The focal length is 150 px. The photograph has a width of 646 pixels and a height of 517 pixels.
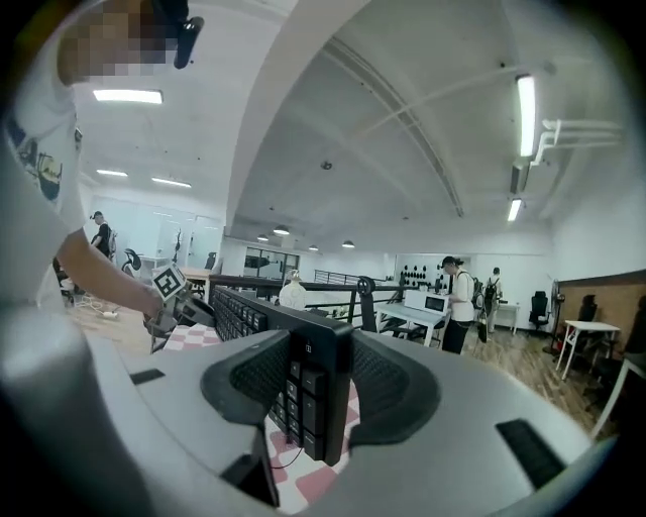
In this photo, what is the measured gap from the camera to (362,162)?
285.2cm

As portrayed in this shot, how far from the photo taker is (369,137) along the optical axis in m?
2.180

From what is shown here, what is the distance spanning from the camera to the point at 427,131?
5.642ft

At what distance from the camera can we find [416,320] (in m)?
1.543

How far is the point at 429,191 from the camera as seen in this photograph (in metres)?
3.421

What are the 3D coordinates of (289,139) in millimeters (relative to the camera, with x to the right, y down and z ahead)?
(-610, -2134, 2371)

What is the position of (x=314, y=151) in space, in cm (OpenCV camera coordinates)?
(-16.4, -206.9, 268.3)

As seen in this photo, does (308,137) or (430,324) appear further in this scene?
(308,137)

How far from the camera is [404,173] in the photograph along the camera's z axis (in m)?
2.945

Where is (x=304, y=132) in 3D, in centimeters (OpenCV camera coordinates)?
(-31.6, -213.1, 220.7)

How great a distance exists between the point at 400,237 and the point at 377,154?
427.6 centimetres

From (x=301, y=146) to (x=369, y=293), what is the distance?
2.863m

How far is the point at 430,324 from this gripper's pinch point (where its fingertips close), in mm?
1921

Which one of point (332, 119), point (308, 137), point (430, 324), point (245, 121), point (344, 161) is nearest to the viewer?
point (245, 121)

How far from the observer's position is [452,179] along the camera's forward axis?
2.680 metres

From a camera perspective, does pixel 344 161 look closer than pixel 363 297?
No

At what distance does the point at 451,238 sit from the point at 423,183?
2926 mm

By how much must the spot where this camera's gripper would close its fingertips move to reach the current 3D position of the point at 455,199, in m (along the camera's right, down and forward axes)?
(3.822, -1.710, 3.345)

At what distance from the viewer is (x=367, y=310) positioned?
3.842 feet

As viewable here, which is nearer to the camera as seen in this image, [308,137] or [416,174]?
[308,137]

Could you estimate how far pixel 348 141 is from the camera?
2.347 meters

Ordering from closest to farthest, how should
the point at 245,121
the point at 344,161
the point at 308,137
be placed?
1. the point at 245,121
2. the point at 308,137
3. the point at 344,161

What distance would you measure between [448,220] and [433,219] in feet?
1.852

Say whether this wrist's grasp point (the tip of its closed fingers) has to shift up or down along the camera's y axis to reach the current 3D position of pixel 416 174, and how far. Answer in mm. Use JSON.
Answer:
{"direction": "up", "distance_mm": 1910}

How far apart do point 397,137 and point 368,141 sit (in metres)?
0.492

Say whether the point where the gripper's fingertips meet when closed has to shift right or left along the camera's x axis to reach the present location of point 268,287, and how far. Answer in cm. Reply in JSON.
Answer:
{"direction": "left", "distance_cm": 45.3}

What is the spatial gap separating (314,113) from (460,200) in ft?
14.585
